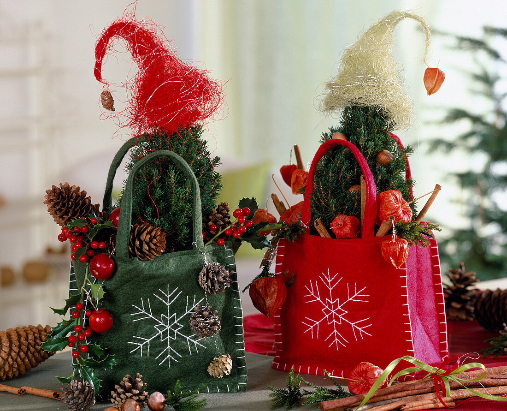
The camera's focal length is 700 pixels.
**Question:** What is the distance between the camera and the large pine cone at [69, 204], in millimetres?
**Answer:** about 799 millimetres

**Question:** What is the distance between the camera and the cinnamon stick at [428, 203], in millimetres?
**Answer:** about 876 millimetres

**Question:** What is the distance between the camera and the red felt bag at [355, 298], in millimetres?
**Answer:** about 858 millimetres

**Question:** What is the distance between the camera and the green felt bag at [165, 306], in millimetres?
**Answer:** about 793 millimetres

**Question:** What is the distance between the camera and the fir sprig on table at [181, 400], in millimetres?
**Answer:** about 785 millimetres

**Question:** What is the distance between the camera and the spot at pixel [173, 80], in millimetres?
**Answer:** about 820 millimetres

